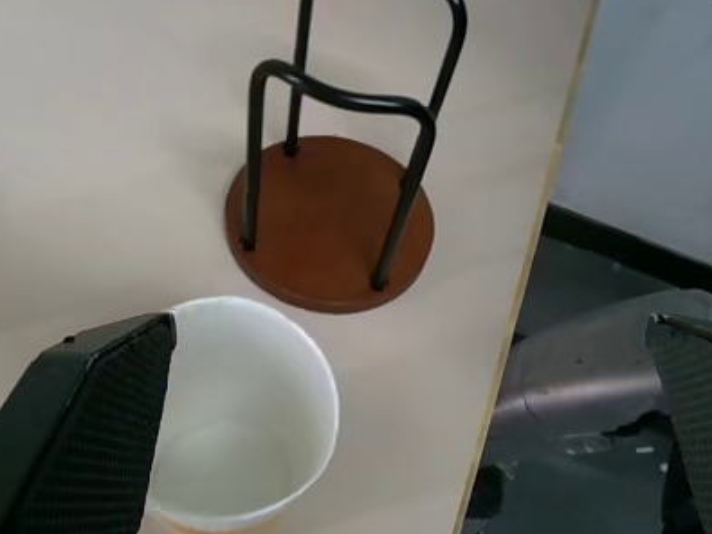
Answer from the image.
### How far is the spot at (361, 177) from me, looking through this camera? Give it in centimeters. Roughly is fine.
38 cm

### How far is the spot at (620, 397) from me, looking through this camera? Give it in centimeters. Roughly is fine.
48 cm

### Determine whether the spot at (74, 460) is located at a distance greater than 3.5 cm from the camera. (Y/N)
Y

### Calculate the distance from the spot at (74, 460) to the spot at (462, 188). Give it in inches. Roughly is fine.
13 in

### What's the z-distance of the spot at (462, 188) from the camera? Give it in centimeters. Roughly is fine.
39 cm

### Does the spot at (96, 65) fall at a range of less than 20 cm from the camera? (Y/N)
N

